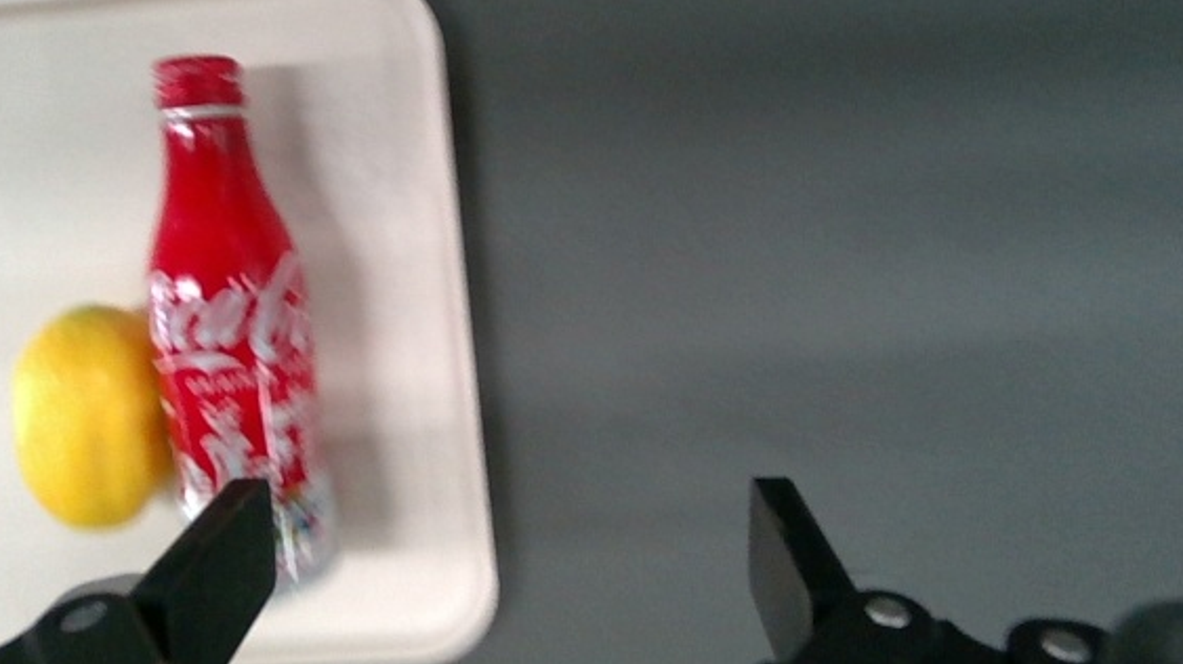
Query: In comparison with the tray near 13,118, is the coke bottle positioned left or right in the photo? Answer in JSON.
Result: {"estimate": "right"}
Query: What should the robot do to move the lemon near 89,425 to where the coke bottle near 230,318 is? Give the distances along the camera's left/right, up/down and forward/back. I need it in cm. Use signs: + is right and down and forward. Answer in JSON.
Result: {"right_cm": 5.0, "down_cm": -3.7, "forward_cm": -0.6}
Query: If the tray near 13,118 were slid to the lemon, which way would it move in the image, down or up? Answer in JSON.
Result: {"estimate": "down"}
